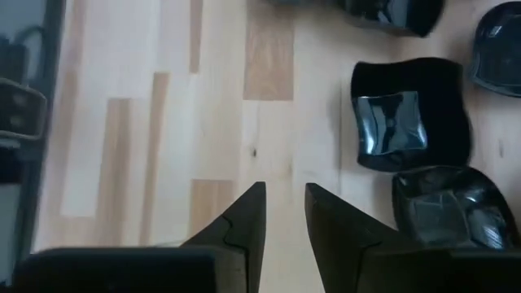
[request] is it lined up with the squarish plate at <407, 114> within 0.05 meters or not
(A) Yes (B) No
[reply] B
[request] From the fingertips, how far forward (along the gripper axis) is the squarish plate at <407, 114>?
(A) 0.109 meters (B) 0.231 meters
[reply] A
